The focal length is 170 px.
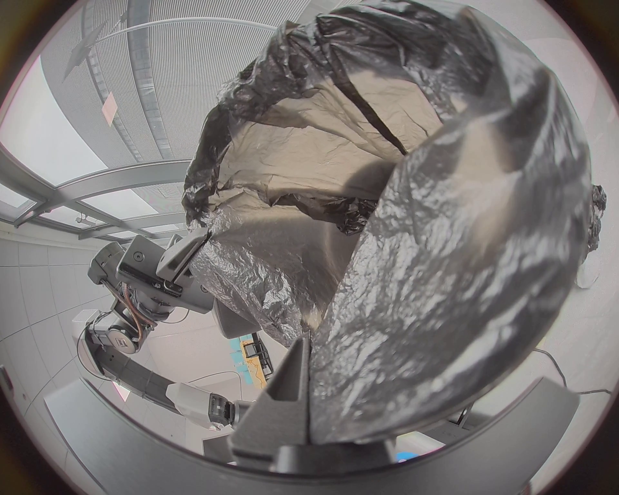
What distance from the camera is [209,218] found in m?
0.138

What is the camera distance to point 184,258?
0.123m

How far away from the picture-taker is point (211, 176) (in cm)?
11.6

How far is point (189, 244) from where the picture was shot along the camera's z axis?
0.391 ft

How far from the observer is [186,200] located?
124 millimetres

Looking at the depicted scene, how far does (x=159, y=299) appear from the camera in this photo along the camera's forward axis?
0.130 m

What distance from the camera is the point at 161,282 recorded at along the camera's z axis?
0.414ft
